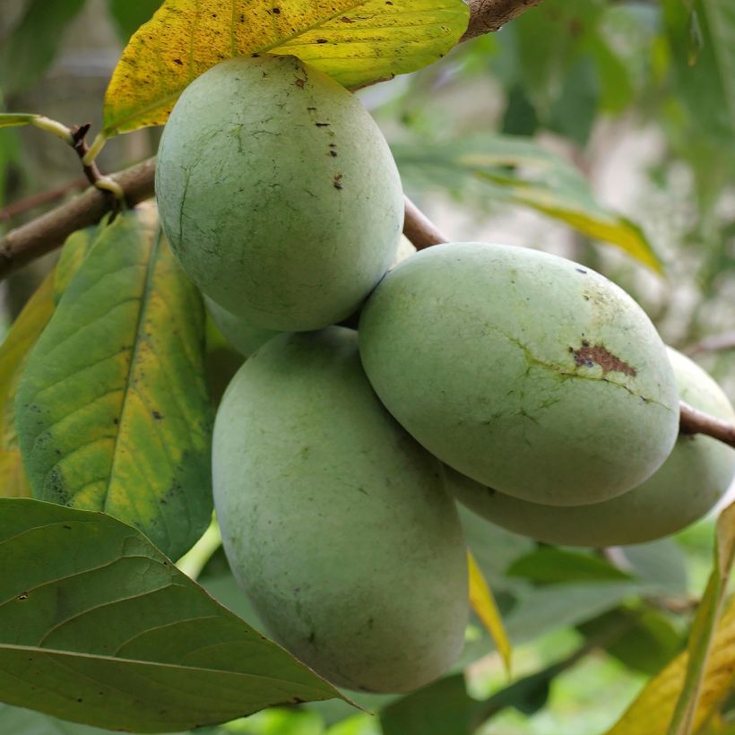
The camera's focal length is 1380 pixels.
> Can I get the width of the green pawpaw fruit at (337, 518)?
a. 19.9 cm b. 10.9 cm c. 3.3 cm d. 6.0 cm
d. 6.0 cm
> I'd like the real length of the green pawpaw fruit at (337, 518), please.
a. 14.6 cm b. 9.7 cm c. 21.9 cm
b. 9.7 cm
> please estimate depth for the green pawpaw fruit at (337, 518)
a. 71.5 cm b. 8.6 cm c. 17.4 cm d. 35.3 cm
d. 35.3 cm
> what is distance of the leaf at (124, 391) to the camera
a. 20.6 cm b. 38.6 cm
b. 38.6 cm
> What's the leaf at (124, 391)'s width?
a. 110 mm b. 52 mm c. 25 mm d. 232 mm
b. 52 mm
